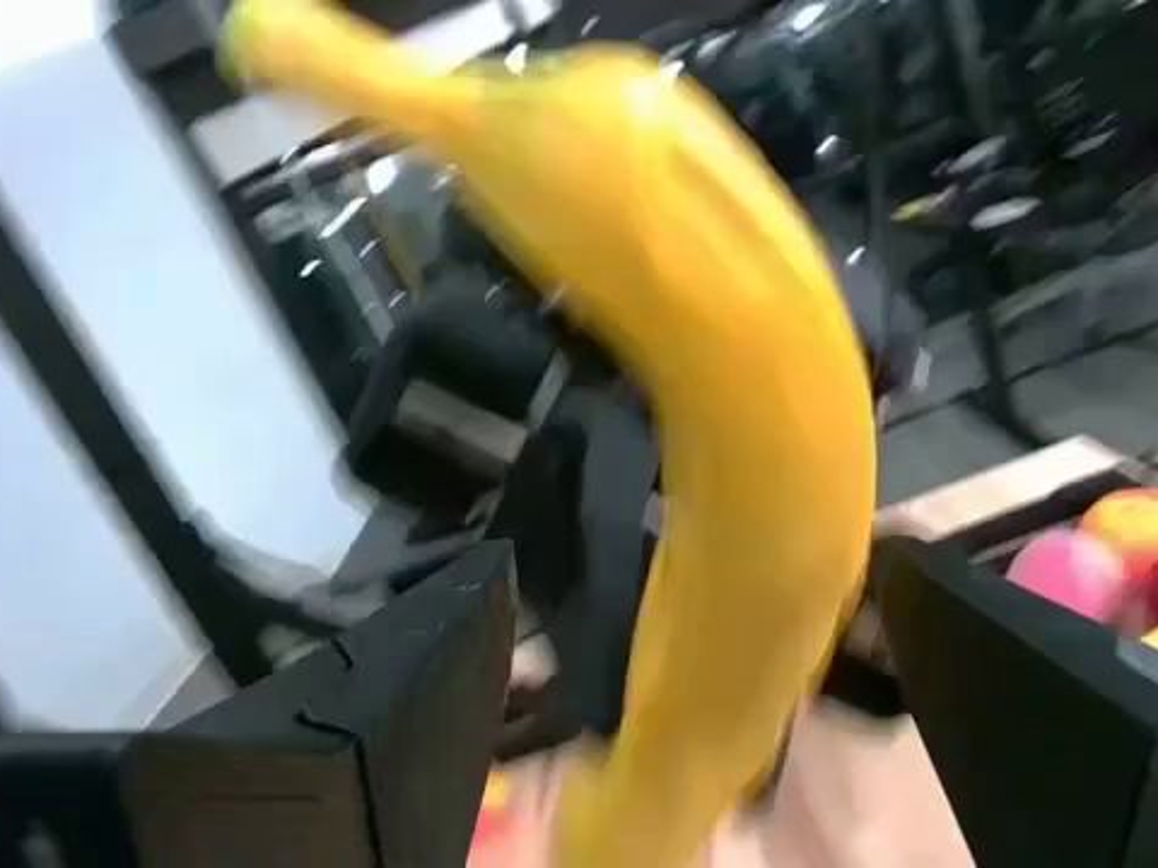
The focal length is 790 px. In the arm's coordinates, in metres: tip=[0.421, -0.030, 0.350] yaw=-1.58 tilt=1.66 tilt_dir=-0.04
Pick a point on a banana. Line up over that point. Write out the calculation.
Banana: pixel (693, 411)
Where the gripper would land: (711, 565)
Error right in the image ~ 0.005 m (measured in the arm's xy plane; from this camera angle, the point appears left of the landing spot)
Error up in the image ~ -0.001 m
Image right, in the arm's axes = (cos(yaw), sin(yaw)) = (cos(-1.58), sin(-1.58)) = (-0.009, -1.000)
Image up, in the arm's axes = (-sin(yaw), cos(yaw)) = (1.000, -0.009)
Move = error right * image right + error up * image up = 0.005 * (-0.009, -1.000) + (-0.001) * (1.000, -0.009) = (-0.001, -0.005) m
Target = tip + move = (0.421, -0.030) + (-0.001, -0.005) = (0.420, -0.035) m
Distance to move = sqrt((-0.001)**2 + (-0.005)**2) = 0.005 m
Already lined up (within 0.02 m)? 0.005 < 0.02, so yes
